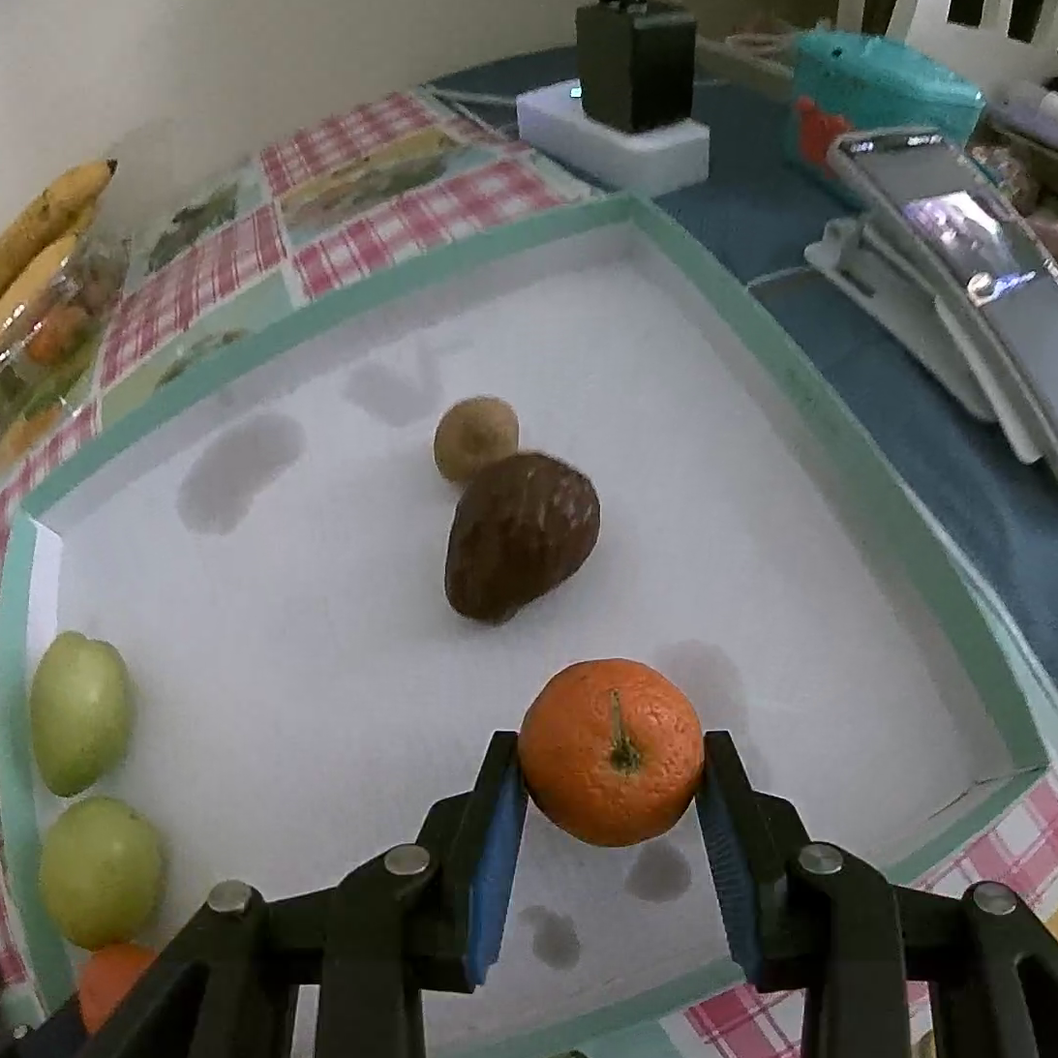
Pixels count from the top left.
Which is nearest the camera out of the orange at <610, 750> and the white power strip? Return JSON.
Answer: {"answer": "orange"}
Width of the orange at <610, 750> please. In cm, please. Return JSON.
Answer: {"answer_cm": 3.6}
Distance between the orange at <610, 750> and the white power strip at <658, 160> please
In cm, please. Return JSON.
Answer: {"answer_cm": 25.6}
Any idea how far the small brown fruit at <481, 431> is from the phone at <1030, 340>? In cm, please. Return JSON.
Answer: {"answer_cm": 18.6}
Please tell me the depth of the white tray as seen from the camera. In cm, please. Return JSON.
Answer: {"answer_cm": 15.2}
